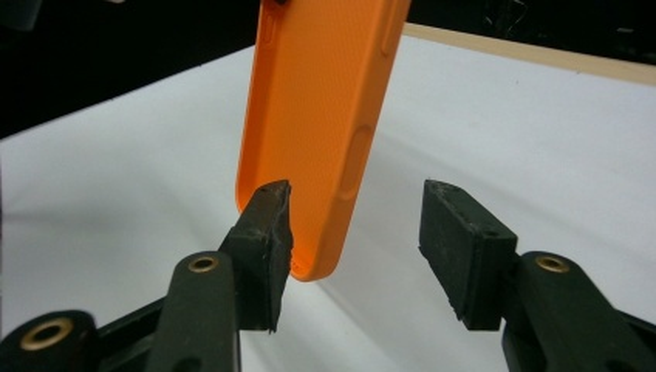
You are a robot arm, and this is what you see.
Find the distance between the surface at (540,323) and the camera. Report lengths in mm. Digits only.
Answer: 56
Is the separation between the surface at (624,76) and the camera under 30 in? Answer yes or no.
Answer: yes
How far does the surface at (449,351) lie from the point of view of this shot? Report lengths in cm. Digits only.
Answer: 15.7
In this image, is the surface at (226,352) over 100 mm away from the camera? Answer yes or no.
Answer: no
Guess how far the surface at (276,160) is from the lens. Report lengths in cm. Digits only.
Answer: 16.7
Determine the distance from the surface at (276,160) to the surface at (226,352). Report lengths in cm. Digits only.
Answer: 12.6
